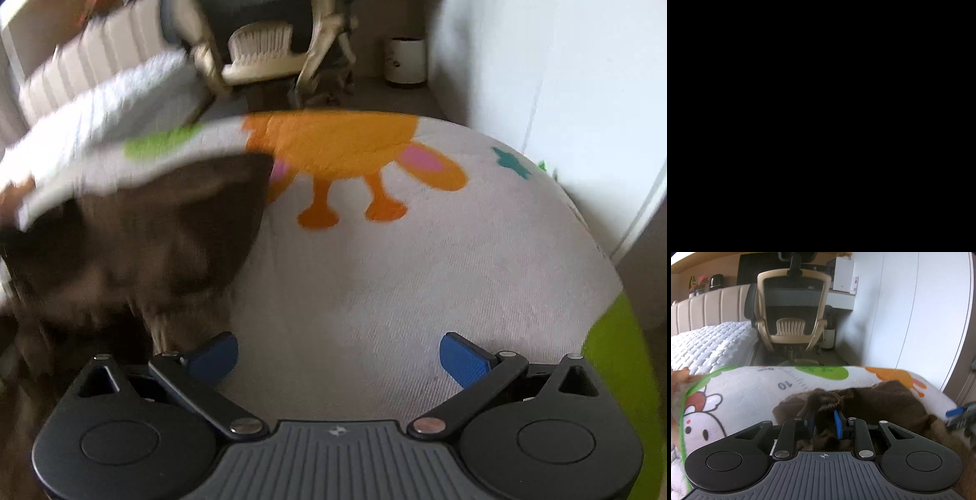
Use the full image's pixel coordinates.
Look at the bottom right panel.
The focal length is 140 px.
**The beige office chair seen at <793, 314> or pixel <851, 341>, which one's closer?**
the beige office chair seen at <793, 314>

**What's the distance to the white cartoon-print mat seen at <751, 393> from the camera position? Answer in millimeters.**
roughly 259 millimeters

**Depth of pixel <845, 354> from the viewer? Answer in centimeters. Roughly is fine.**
roughly 167 centimeters

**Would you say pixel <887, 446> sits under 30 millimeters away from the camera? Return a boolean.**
false

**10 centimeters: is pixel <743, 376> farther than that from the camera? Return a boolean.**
true

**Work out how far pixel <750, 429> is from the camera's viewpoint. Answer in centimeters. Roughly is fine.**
roughly 8 centimeters

